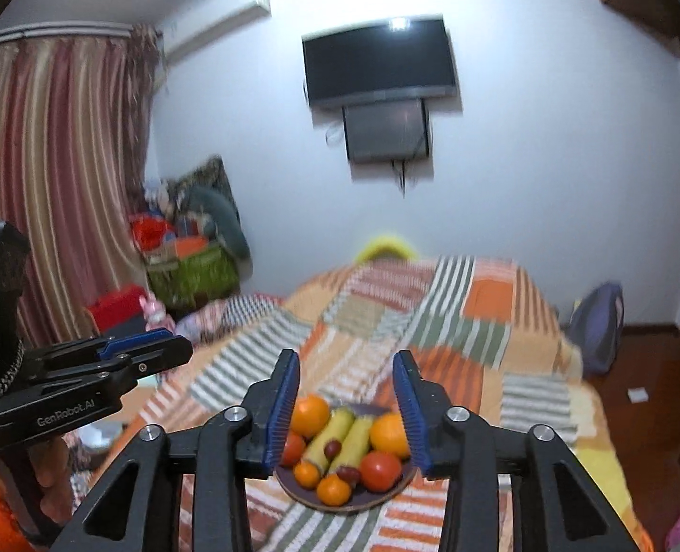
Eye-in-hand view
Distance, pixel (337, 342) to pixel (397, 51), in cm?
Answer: Approx. 130.4 cm
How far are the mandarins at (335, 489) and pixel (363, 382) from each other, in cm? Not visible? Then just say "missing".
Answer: Approx. 22.3 cm
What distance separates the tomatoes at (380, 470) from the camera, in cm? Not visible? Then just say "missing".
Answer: Approx. 26.3 cm
